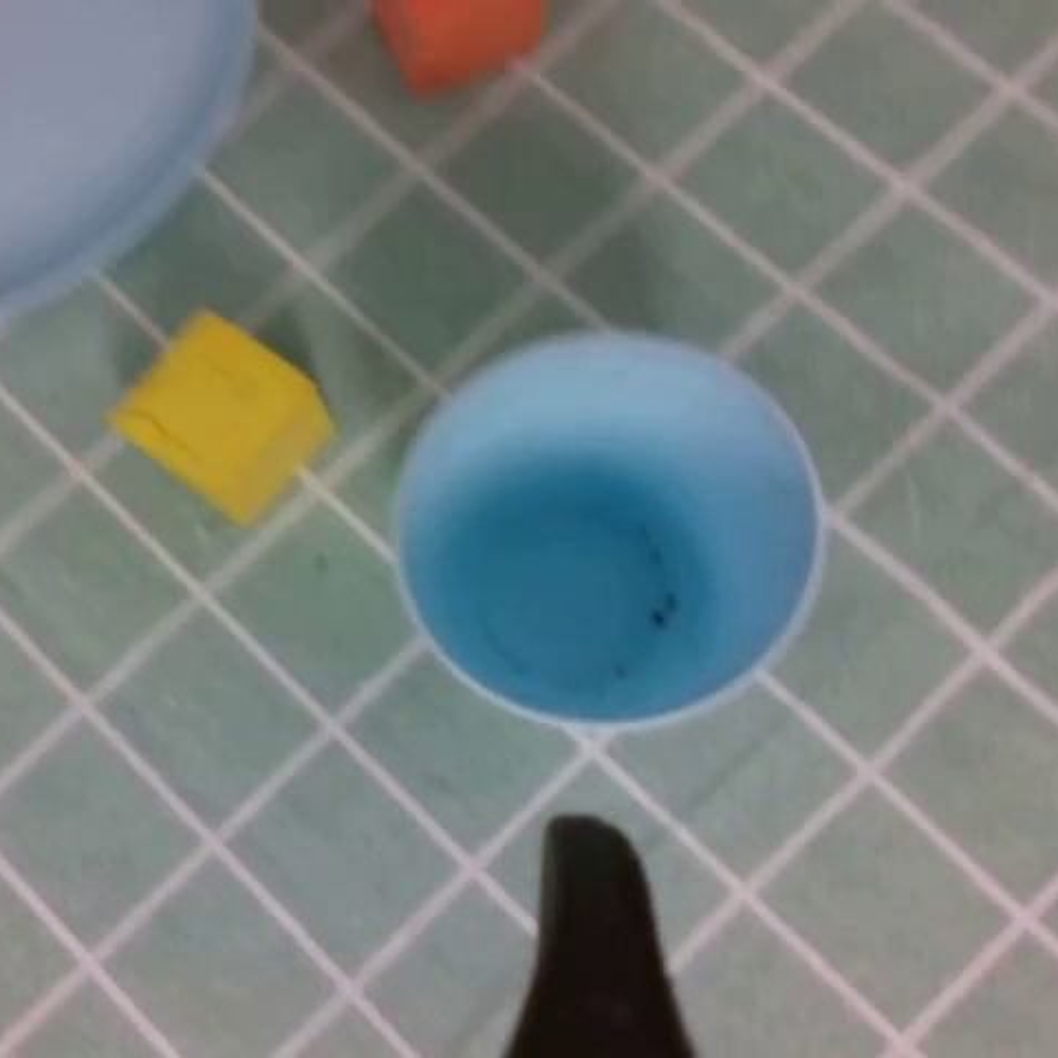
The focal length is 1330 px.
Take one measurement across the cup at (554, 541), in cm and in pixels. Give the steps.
Real size ≈ 7.8 cm
Endpoints: (399, 575), (817, 486)
Apparent size = √((817 - 399)² + (575 - 486)²) = 427 px
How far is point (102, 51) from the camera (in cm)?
36.5
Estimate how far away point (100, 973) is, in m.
0.317
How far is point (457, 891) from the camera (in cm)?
31.3
